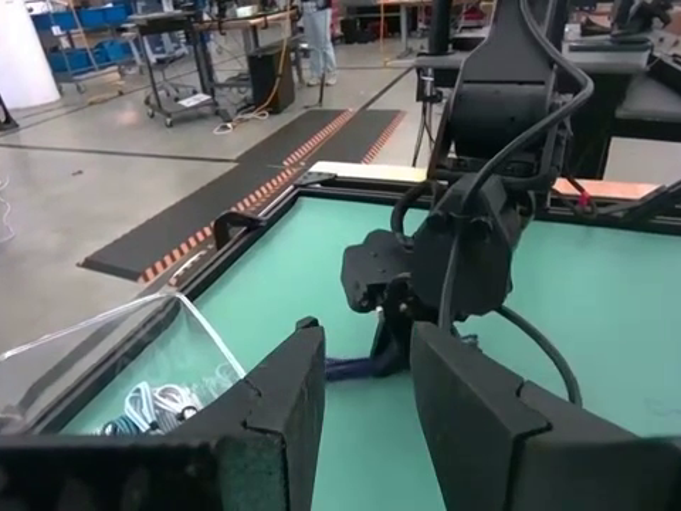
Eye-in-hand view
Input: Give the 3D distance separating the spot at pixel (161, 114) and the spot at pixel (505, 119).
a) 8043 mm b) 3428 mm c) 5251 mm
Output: c)
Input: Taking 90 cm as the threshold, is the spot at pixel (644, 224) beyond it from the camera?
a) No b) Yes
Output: a)
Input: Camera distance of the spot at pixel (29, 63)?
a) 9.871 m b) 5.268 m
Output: b)
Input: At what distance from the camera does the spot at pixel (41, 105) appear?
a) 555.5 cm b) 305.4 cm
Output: a)
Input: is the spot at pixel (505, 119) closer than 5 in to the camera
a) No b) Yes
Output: a)
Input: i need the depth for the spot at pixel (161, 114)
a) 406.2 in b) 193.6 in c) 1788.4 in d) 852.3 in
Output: b)
